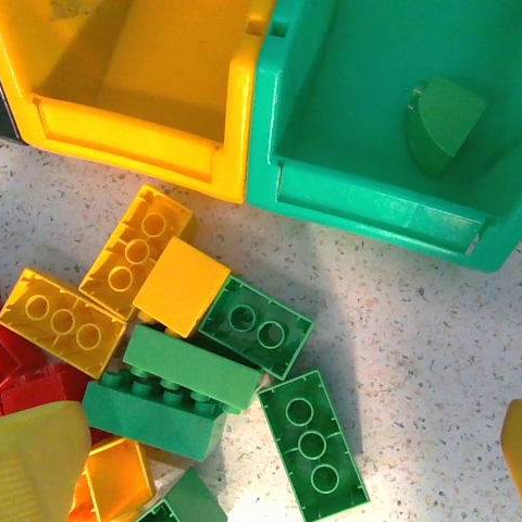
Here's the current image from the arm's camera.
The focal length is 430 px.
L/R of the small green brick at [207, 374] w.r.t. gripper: left
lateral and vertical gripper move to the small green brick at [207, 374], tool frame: left 1.5 in, down 2.3 in
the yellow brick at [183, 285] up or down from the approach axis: down
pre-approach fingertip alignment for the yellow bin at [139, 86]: left 3.5 in, up 2.2 in
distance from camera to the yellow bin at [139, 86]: 9.6 in
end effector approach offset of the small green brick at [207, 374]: 3.3 in
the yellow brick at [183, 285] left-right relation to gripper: left
